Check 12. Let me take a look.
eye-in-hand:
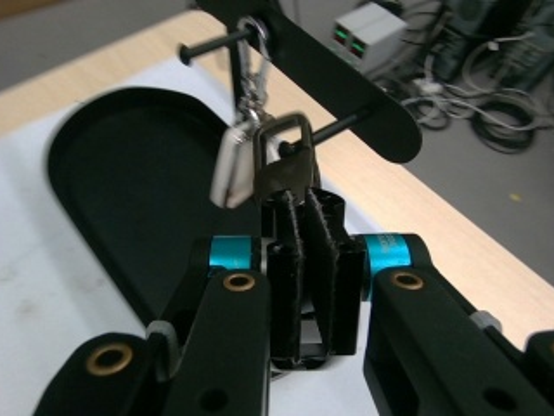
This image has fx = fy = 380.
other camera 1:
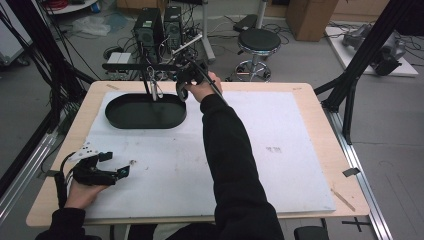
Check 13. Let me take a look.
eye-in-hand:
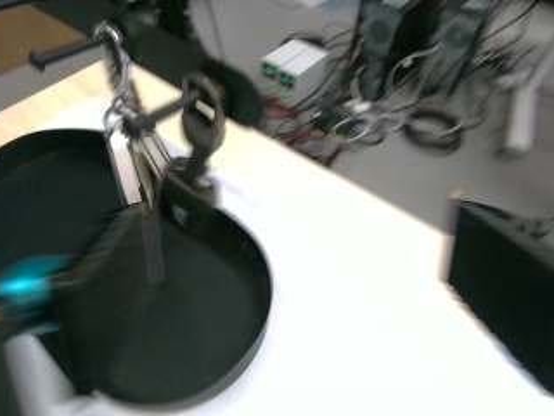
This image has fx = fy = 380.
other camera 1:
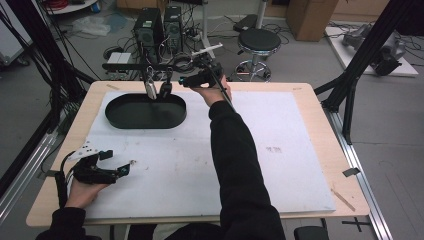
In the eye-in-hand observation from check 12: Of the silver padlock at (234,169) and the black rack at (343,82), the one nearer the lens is the black rack.
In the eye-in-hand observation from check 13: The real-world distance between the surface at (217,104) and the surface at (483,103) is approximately 64.2 inches.
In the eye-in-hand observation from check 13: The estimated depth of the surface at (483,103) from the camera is 59.2 inches.
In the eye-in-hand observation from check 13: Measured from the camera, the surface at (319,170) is 15.6 inches away.
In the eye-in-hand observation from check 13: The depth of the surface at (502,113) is 57.9 inches.
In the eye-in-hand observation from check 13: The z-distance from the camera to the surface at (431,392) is 10.0 inches.
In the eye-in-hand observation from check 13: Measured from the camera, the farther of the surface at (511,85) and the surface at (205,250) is the surface at (511,85).
